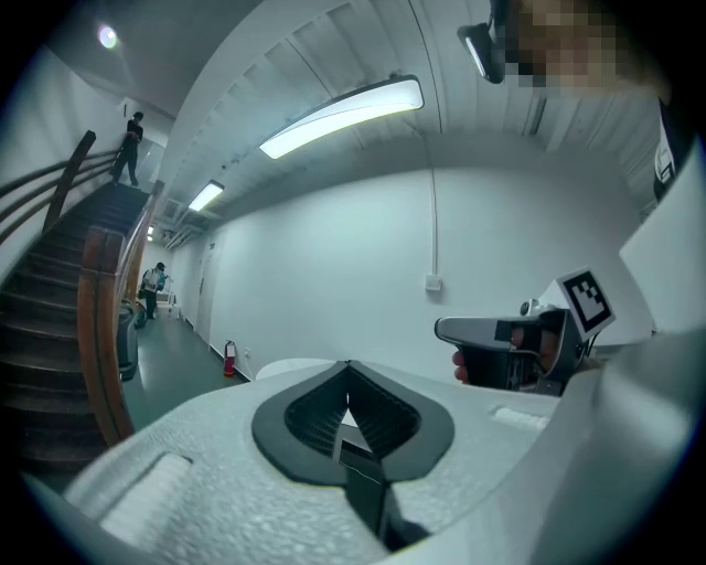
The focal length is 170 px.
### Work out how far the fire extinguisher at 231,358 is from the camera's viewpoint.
About 168.5 centimeters

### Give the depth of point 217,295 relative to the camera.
About 232.8 centimeters

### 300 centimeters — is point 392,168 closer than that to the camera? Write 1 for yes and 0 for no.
1

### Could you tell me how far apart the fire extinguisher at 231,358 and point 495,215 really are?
About 291.2 centimeters

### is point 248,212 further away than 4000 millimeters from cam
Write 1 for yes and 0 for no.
0

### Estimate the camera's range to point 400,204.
About 113.2 centimeters

